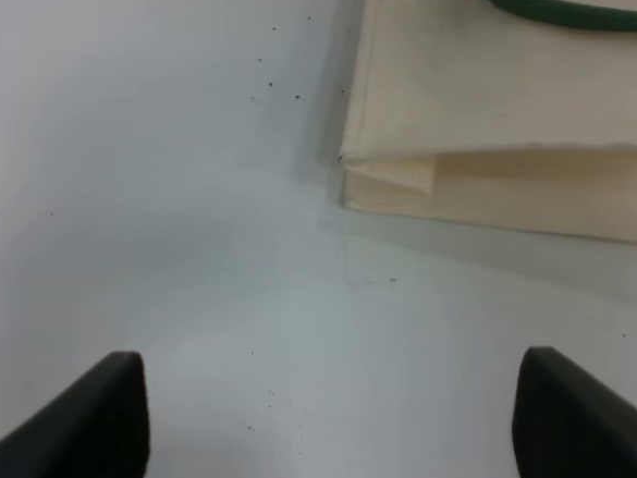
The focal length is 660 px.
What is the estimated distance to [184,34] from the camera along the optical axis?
1.708ft

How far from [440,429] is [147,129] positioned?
0.925 feet

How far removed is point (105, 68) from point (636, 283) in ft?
1.31

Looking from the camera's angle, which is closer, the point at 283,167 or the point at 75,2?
the point at 283,167

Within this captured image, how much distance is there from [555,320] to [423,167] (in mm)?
119

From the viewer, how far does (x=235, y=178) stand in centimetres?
44.8

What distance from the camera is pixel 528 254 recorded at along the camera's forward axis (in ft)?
1.37

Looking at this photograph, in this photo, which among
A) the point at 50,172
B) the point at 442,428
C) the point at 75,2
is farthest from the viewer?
the point at 75,2

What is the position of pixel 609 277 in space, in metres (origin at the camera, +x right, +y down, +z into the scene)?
(0.176, 0.023, 0.409)

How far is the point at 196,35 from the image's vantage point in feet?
1.71

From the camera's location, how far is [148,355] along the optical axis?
1.257 feet

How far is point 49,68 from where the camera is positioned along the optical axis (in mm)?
502

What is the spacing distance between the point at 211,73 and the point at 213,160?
0.273ft

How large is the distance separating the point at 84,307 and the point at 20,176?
0.377 ft

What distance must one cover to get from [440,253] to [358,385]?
101mm

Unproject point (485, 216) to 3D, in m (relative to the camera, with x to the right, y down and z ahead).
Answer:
(0.106, -0.015, 0.425)

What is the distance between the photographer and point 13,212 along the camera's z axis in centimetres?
43.3

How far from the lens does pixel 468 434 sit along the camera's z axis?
362 millimetres

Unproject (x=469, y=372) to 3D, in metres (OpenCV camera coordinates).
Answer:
(0.085, 0.076, 0.379)

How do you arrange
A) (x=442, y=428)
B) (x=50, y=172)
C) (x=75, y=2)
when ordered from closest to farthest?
(x=442, y=428) → (x=50, y=172) → (x=75, y=2)

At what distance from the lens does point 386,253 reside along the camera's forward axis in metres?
0.42

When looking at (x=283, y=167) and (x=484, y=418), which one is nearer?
(x=484, y=418)

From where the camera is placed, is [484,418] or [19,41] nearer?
[484,418]
